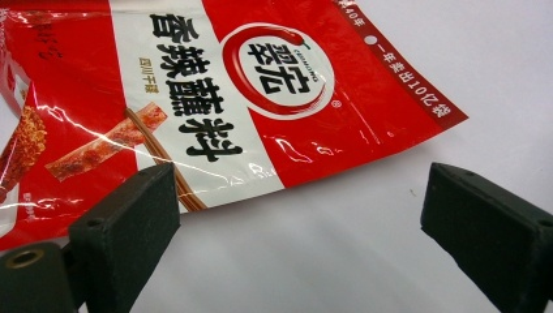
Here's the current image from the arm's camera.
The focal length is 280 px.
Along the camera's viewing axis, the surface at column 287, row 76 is 16.4 cm out.
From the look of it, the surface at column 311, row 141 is 14.4 cm from the camera.
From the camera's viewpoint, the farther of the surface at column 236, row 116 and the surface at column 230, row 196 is the surface at column 236, row 116.
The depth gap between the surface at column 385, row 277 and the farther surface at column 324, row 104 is 3.3 cm.
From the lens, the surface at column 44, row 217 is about 9.8 cm away.
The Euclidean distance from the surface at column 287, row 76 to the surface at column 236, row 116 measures 4.2 cm.
